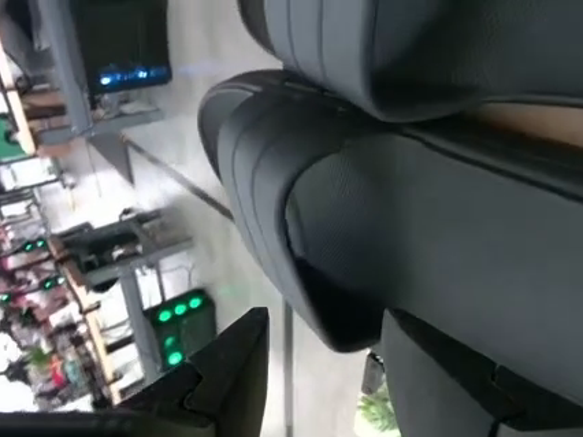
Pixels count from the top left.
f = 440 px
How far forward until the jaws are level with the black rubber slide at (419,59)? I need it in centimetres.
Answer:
3.7
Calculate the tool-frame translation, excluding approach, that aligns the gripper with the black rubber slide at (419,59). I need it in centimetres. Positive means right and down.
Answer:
(2.6, -6.4)
